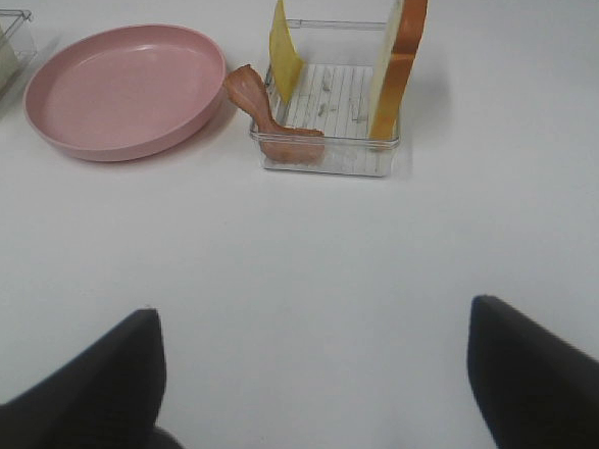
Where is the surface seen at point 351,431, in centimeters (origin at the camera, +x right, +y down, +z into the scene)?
(3.3, 13.2, 33.4)

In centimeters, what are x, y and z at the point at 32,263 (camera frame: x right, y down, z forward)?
(-21.9, 3.2, 42.8)

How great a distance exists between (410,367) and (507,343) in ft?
0.86

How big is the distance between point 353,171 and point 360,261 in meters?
0.10

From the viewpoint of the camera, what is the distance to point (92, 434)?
0.10 meters

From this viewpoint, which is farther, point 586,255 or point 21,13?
point 21,13

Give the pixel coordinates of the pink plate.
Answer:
[125,85]

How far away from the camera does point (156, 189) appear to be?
0.47m

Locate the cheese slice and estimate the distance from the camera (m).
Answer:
[282, 49], 0.521 m

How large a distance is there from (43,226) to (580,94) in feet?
1.76

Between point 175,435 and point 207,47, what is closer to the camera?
point 175,435

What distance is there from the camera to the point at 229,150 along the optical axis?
1.639 ft

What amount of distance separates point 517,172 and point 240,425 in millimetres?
320

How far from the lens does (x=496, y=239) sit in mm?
419

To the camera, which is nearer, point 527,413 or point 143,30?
point 527,413

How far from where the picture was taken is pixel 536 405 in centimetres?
9.9

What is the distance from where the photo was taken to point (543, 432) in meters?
0.10

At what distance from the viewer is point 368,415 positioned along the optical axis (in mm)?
340

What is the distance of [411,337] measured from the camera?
37.1 centimetres
